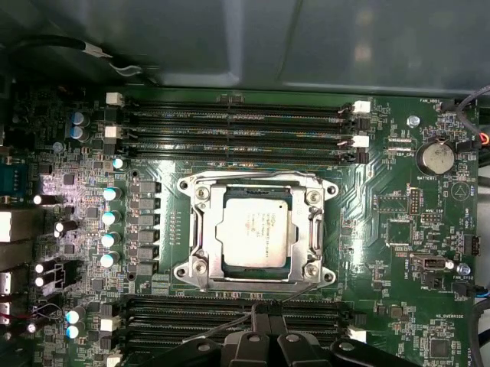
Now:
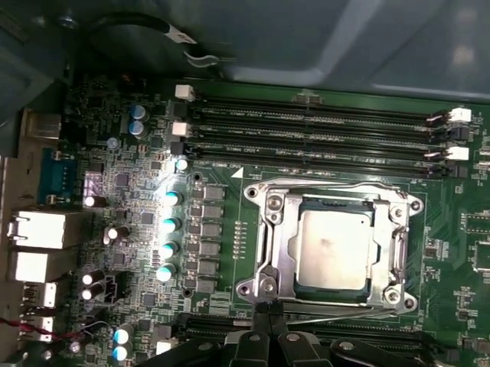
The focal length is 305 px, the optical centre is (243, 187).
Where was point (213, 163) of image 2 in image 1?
[148, 160]
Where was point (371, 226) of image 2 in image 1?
[289, 210]
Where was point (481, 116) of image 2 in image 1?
[388, 106]
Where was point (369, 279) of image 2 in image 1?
[289, 257]
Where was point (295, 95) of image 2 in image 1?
[219, 96]
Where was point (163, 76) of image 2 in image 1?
[102, 85]
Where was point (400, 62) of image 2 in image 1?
[294, 63]
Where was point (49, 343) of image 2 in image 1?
[8, 326]
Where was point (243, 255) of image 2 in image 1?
[179, 241]
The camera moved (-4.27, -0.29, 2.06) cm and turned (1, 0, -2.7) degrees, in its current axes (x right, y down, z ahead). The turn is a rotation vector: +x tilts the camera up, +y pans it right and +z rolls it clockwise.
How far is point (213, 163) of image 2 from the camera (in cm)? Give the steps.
Match in image 1: (148, 160)
Lens distortion: small
Without the rotation = (148, 160) rotated by (-1, 0, 2.7) degrees = (149, 161)
Disparity in x = 149 − 213 = -64 px
Pixels from centre = 149 − 243 = -94 px
Depth = (focal length × move right − pixels from centre × move ahead) / disparity = (305 × (-4.27) − (-94) × 2.06) / (-64) = (-1302.35 − (-193.64)) / (-64) = -1108.71 / (-64) = 17.3 cm
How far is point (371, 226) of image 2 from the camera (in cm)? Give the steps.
Match in image 1: (289, 210)
Lens distortion: small
Without the rotation = (289, 210) rotated by (-1, 0, 2.7) degrees = (288, 218)
Disparity in x = 288 − 371 = -83 px
Pixels from centre = 288 − 243 = 45 px
Depth = (focal length × move right − pixels from centre × move ahead) / disparity = (305 × (-4.27) − 45 × 2.06) / (-83) = (-1302.35 − 92.7) / (-83) = -1395.05 / (-83) = 16.8 cm
